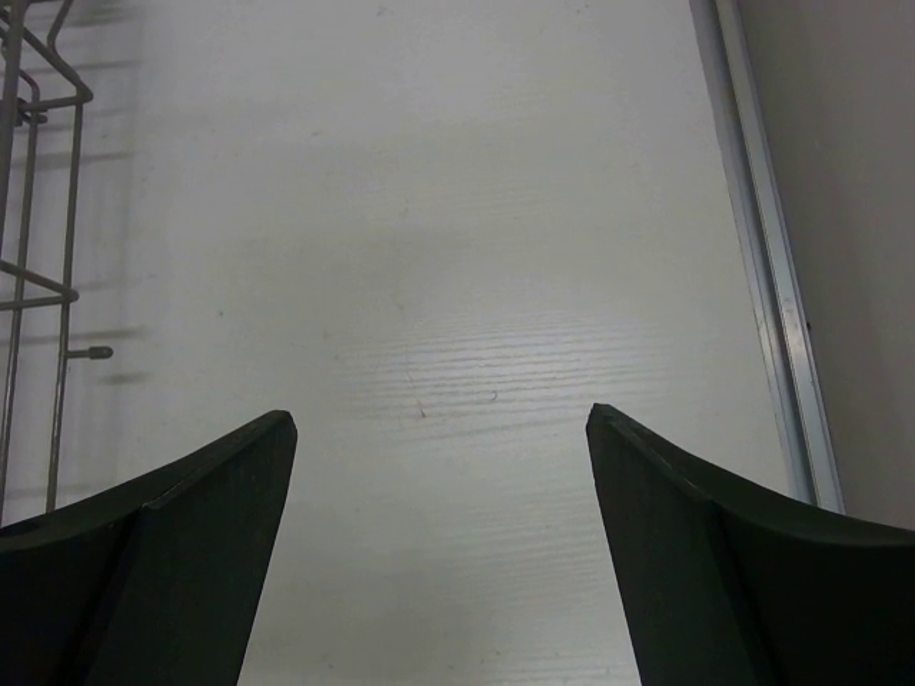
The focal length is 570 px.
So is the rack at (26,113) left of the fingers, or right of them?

left

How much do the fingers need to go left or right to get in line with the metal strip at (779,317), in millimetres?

right: 183 mm

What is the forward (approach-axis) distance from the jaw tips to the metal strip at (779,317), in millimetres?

130 mm

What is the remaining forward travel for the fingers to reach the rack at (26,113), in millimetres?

229 mm

